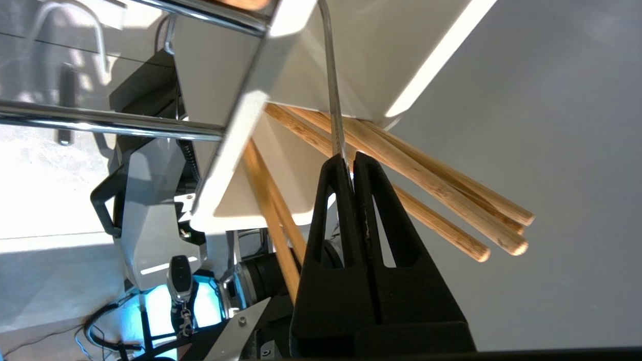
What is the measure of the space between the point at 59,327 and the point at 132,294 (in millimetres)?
313

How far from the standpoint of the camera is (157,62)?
685 mm

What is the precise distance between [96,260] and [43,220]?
262 mm

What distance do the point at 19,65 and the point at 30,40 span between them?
0.189ft

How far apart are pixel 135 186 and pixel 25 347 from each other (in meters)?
1.280

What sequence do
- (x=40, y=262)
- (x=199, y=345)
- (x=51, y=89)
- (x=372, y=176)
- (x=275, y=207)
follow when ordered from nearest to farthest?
(x=372, y=176), (x=275, y=207), (x=199, y=345), (x=51, y=89), (x=40, y=262)

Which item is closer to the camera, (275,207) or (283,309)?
(275,207)

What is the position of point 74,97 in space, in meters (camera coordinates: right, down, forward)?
(-0.509, -0.172, 0.689)

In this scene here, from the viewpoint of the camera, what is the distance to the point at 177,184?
2.023 feet

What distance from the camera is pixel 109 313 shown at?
1400 mm

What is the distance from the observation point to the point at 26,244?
942 mm

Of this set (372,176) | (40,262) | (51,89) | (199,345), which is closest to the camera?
(372,176)

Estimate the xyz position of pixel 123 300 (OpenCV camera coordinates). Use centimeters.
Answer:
(-81.3, 49.3, 135.9)

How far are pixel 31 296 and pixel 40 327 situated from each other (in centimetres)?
27.4

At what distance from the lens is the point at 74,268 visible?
1.102 metres

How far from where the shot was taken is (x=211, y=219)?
0.168m

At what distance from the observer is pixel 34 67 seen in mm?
623

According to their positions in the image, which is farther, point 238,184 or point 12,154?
point 12,154

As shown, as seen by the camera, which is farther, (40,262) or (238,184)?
(40,262)

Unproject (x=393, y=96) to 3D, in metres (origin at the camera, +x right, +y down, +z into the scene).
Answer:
(0.033, -0.038, 0.150)

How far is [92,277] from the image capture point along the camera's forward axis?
1171mm

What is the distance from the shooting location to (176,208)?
0.706 metres

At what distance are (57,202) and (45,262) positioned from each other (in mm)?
292
